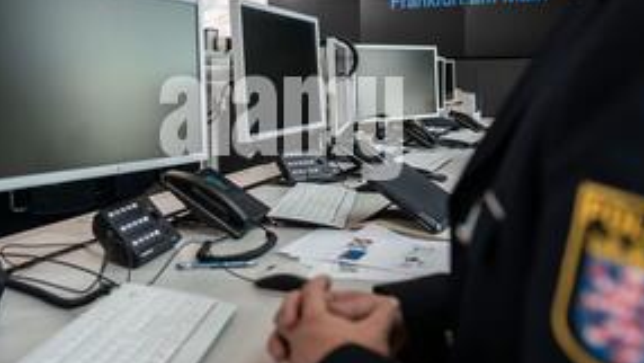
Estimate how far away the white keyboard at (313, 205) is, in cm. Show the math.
Opposite edges: (277, 200), (353, 207)
True size ≈ 18.7 cm
Size in the image = sqrt((353 - 277)^2 + (207 - 200)^2) = 76 px
Focal length ≈ 580 px
Distance from the camera = focal length * true size / size in the image = 580 * 18.7 / 76 = 142.7 cm
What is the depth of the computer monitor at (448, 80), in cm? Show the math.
Opposite edges: (444, 57), (446, 104)
True size ≈ 34.9 cm
Size in the image = sqrt((446 - 444)^2 + (104 - 57)^2) = 47 px
Distance from the camera = focal length * true size / size in the image = 580 * 34.9 / 47 = 430.7 cm
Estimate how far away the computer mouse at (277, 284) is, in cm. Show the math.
Opposite edges: (253, 281), (306, 283)
True size ≈ 8.3 cm
Size in the image = sqrt((306 - 253)^2 + (283 - 281)^2) = 53 px
Distance from the camera = focal length * true size / size in the image = 580 * 8.3 / 53 = 90.8 cm
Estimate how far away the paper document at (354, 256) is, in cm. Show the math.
Opposite edges: (280, 248), (448, 261)
True size ≈ 31.9 cm
Size in the image = sqrt((448 - 280)^2 + (261 - 248)^2) = 169 px
Distance from the camera = focal length * true size / size in the image = 580 * 31.9 / 169 = 109.5 cm
